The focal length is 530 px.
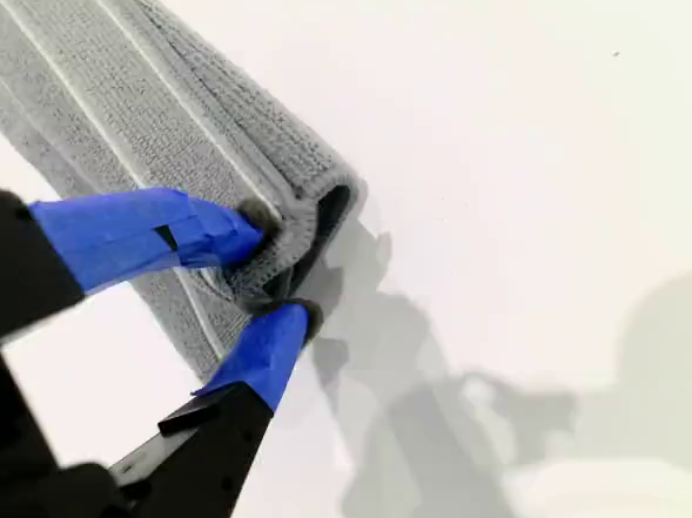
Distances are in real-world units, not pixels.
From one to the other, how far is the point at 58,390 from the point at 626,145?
0.834 feet

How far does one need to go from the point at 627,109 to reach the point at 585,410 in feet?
0.238

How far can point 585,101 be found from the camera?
0.402 feet

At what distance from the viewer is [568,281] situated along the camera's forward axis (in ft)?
0.428

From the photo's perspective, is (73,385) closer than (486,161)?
No

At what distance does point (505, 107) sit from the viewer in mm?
132

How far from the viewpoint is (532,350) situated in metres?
0.138

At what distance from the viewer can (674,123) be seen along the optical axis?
0.115 m

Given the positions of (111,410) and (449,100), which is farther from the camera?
(111,410)

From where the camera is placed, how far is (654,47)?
11.4 cm

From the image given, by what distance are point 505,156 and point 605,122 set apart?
0.076 feet

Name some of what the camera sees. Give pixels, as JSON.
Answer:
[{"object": "towel", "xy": [115, 105]}]

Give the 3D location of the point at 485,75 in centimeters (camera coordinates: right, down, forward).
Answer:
(3.5, -4.6, 13.3)

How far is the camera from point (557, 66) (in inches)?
4.91

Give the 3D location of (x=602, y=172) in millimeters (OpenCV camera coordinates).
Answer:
(59, -20, 123)

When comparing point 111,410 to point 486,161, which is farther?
point 111,410

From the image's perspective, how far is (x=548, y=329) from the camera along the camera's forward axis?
5.30 inches

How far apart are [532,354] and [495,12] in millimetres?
86
